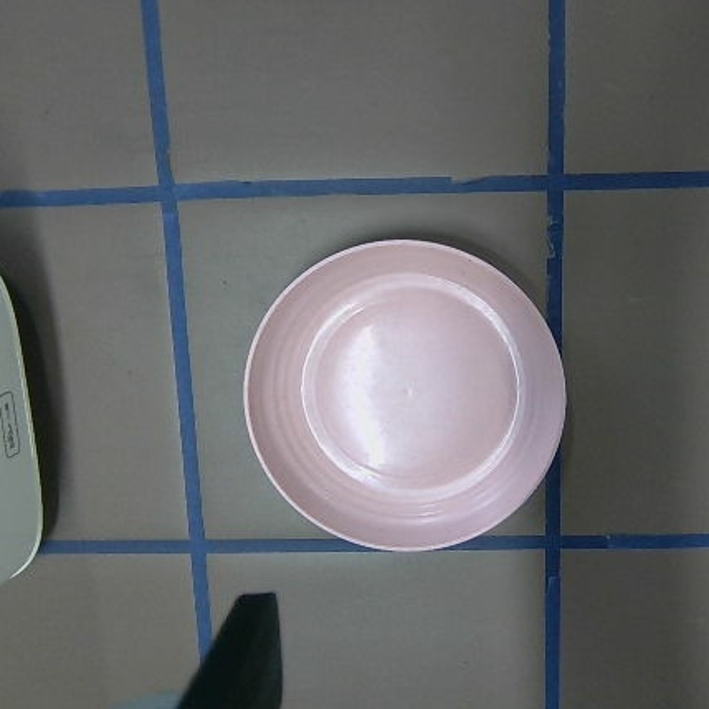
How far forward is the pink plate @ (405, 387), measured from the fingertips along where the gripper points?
approximately 34.3 cm
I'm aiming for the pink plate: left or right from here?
left
